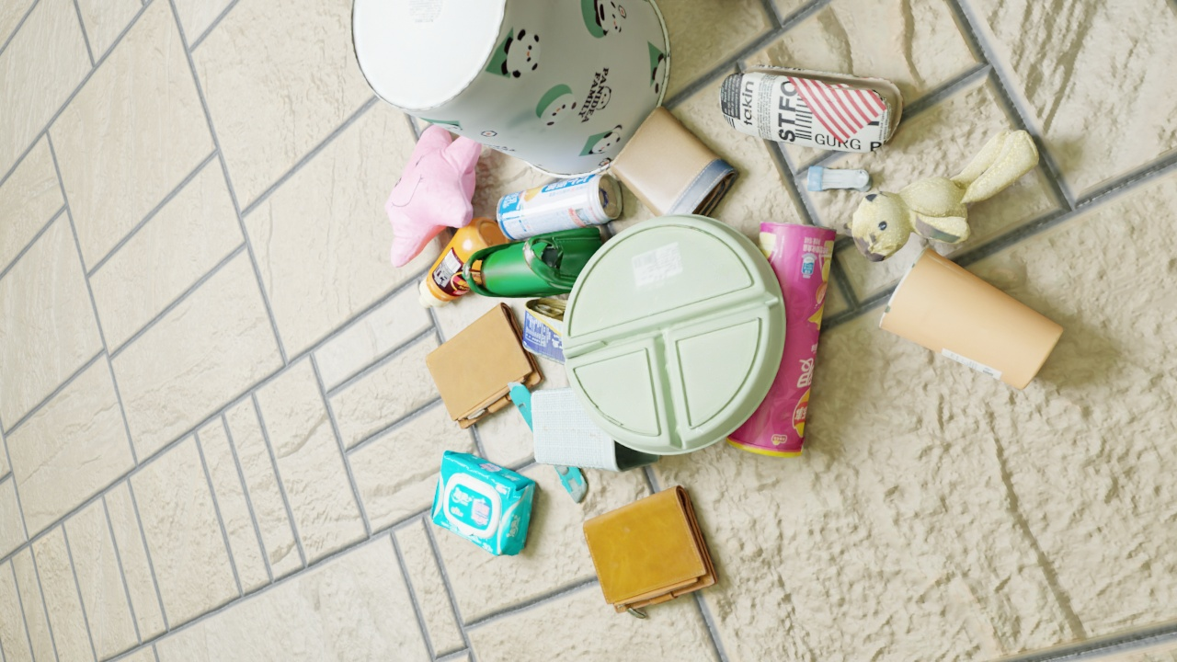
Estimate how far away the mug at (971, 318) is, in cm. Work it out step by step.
Edge pixels: (898, 284), (1040, 368)
Physical span ≈ 13.7 cm
Span in pixels = √((1040 − 898)² + (368 − 284)²) = 165 px
Focal length ≈ 840 px
Distance from the camera = focal length × physical span ÷ span in pixels = 840 × 13.7 ÷ 165 = 69.7 cm
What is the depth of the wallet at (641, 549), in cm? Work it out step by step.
Edge pixels: (595, 569), (701, 531)
Physical span ≈ 11.9 cm
Span in pixels = √((701 − 595)² + (569 − 531)²) = 113 px
Distance from the camera = focal length × physical span ÷ span in pixels = 840 × 11.9 ÷ 113 = 88.5 cm
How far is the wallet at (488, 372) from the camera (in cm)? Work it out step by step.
Edge pixels: (433, 381), (521, 331)
Physical span ≈ 12.0 cm
Span in pixels = √((521 − 433)² + (381 − 331)²) = 101 px
Distance from the camera = focal length × physical span ÷ span in pixels = 840 × 12.0 ÷ 101 = 99.8 cm
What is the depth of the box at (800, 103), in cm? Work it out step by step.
Edge pixels: (719, 97), (899, 119)
Physical span ≈ 16.7 cm
Span in pixels = √((899 − 719)² + (119 − 97)²) = 181 px
Distance from the camera = focal length × physical span ÷ span in pixels = 840 × 16.7 ÷ 181 = 77.5 cm
